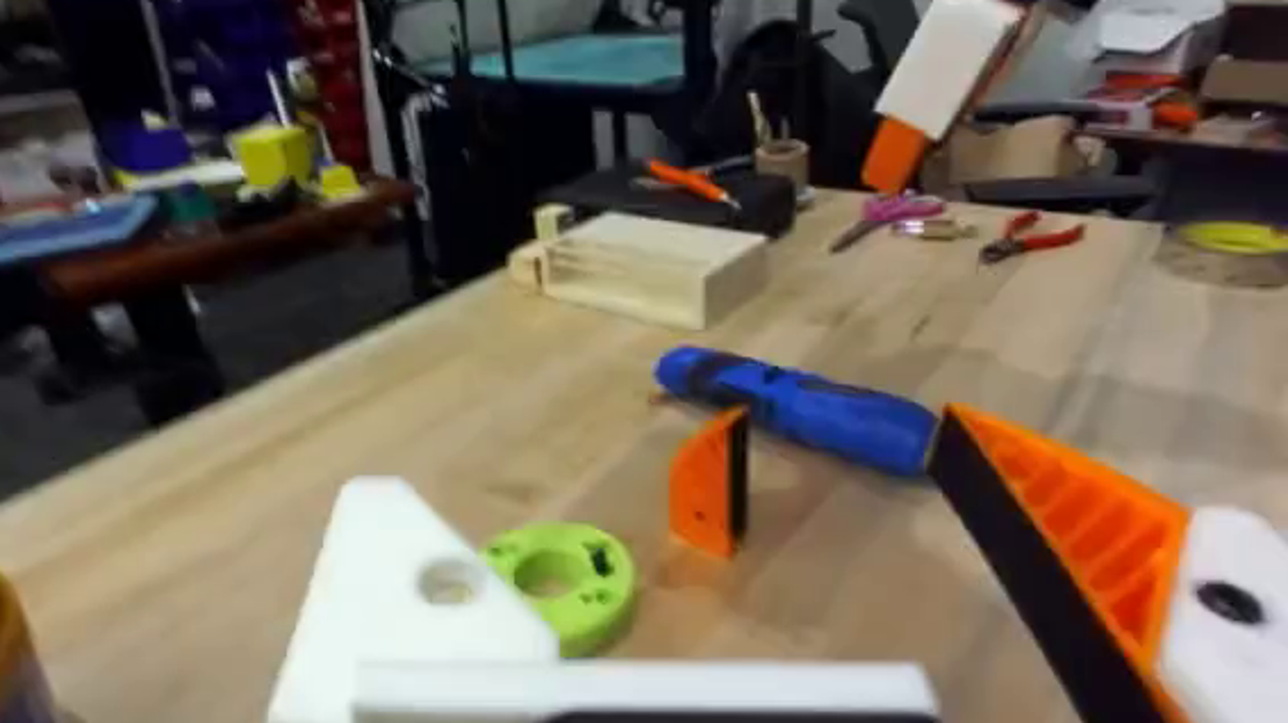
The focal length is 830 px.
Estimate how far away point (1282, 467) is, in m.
0.477
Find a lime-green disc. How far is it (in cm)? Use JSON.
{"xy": [567, 564], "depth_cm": 44.0}
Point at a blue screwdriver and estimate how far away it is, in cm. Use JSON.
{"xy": [861, 424], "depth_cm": 49.3}
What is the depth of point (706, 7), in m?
1.711
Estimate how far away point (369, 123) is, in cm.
352.7
